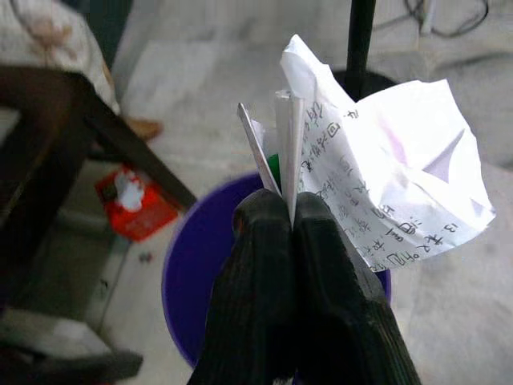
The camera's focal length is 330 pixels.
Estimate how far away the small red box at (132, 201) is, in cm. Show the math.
True size: about 15.9 cm
Opposite edges: (113, 173), (153, 232)
Size in pixels = sqrt((153 - 113)^2 + (232 - 173)^2) = 71 px
Distance from the camera = focal length * true size / size in pixels = 330 * 15.9 / 71 = 73.9 cm
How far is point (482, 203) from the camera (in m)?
0.104
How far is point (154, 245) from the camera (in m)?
0.767
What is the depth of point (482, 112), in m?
0.729
